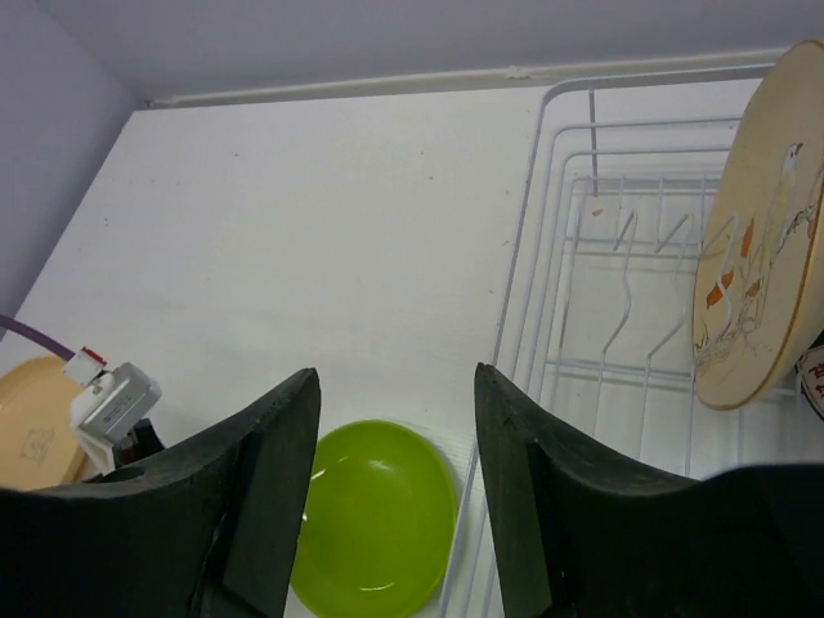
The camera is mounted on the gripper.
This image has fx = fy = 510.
> If I poke the racked bird plate at (760, 232) on its right side, will it slide toward the centre of the photo?
(a) no (b) yes
b
> If you counted objects on each side of the photo's vertical midline, which side's count, right or left, would leave out the racked bird plate at (760, 232)?
(a) right (b) left
b
